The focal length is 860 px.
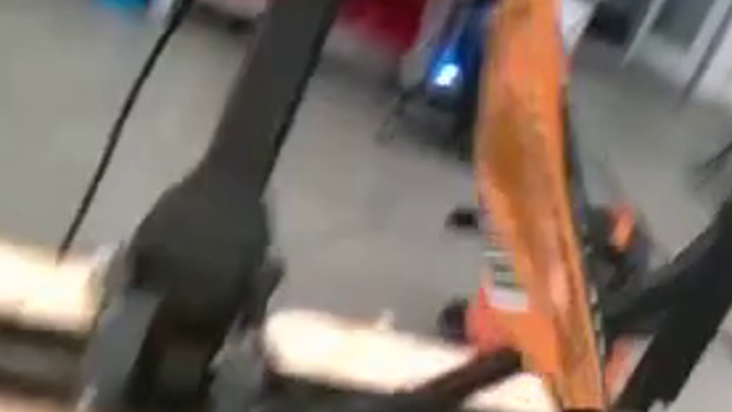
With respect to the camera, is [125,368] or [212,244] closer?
[212,244]

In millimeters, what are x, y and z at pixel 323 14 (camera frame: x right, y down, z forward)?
(-22, -116, 555)

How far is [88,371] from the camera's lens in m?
0.615

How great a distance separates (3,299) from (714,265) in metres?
0.537

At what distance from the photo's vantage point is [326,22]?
560mm

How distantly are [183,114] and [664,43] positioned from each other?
3.063 m

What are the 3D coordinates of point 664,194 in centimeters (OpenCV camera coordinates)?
(159.0, -7.5, 440.6)

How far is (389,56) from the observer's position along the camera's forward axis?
4502mm

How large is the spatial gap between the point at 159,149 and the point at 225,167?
8.314ft

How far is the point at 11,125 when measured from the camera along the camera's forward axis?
2.845m

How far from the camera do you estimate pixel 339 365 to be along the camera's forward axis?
75.5 centimetres

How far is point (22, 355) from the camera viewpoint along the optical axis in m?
0.629

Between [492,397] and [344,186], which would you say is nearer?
[492,397]

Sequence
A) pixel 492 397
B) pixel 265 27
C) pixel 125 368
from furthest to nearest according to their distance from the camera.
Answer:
pixel 492 397 > pixel 125 368 > pixel 265 27

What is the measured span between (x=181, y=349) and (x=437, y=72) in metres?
3.791

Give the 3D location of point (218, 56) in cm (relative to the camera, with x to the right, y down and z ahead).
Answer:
(-62.9, -65.2, 409.8)

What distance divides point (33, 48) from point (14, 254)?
2901 millimetres

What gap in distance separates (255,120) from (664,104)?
5.039 meters

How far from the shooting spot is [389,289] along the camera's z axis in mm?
2756

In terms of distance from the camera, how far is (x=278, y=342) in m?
0.758

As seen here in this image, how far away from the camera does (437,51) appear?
13.979 ft

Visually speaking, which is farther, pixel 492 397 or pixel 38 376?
pixel 492 397

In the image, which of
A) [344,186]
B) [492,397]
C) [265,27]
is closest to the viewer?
[265,27]
